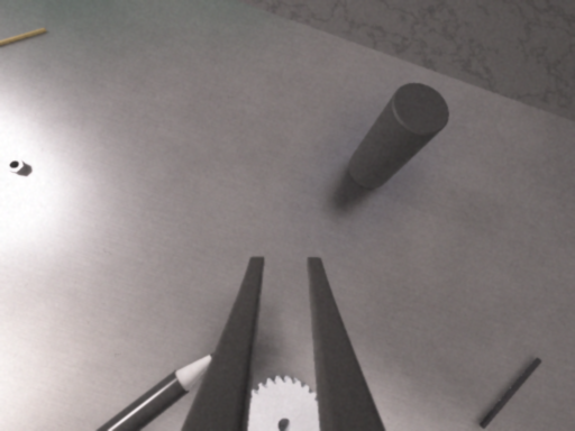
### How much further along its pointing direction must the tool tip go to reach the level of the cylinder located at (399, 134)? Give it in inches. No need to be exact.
3 in

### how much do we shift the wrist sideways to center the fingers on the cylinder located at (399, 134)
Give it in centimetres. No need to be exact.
7 cm right

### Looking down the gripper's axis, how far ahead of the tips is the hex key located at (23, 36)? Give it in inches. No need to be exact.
7 in

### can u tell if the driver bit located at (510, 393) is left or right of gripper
right

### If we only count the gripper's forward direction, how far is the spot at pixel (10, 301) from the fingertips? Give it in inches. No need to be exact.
2 in

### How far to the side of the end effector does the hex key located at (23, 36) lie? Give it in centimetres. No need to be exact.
21 cm left

